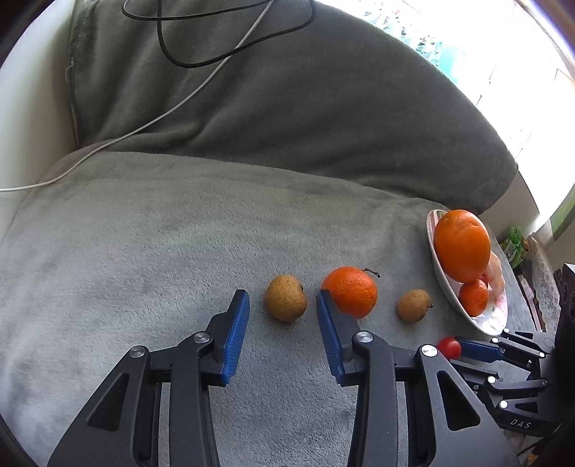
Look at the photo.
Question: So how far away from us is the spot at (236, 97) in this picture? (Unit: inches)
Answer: about 7.5 in

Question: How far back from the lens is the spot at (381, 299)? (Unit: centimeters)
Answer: about 16.0 cm

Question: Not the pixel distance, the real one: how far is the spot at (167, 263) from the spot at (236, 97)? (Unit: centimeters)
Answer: about 17.6 cm

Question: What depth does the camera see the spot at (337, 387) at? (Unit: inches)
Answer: about 4.4 in

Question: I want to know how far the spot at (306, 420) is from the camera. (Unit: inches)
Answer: about 3.7 in

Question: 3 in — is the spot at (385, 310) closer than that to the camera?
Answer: nope

